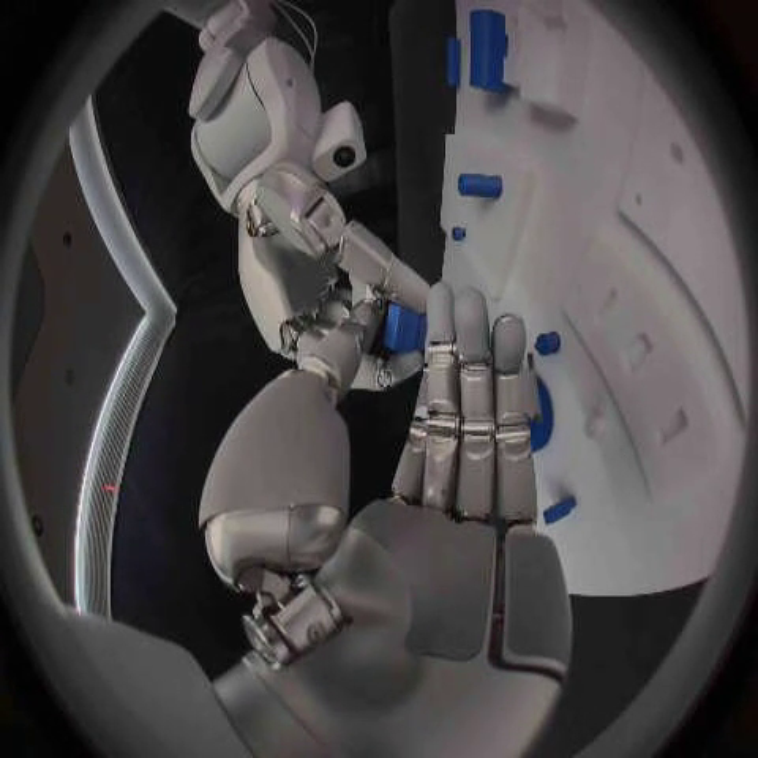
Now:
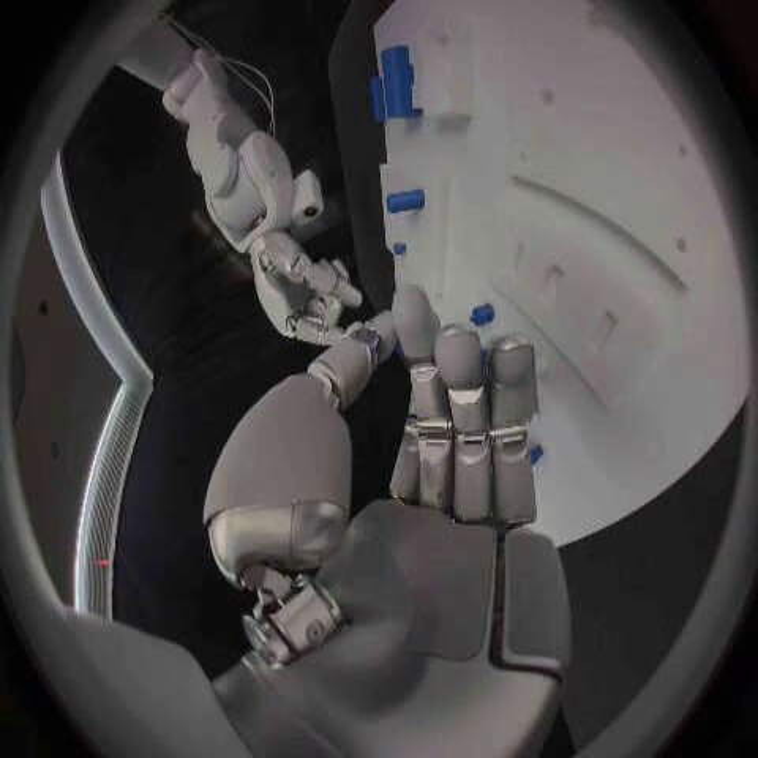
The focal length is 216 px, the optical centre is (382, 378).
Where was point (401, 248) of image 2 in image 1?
[461, 235]
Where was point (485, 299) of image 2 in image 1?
[554, 327]
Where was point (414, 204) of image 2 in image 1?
[487, 191]
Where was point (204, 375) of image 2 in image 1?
[228, 315]
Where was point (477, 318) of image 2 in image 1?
[542, 347]
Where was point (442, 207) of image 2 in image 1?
[522, 207]
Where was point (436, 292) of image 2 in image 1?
[494, 296]
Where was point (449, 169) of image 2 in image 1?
[537, 167]
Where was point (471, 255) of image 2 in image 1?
[547, 272]
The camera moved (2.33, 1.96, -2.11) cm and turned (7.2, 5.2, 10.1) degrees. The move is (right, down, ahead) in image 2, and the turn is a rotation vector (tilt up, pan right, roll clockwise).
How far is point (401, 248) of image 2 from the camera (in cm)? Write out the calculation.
Match in image 1: (461, 235)
Lens distortion: too large to triangulate
Depth by eye ≈ 26.1 cm
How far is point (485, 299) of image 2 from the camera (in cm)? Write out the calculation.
Match in image 1: (554, 327)
Lens distortion: too large to triangulate
Depth by eye ≈ 17.1 cm
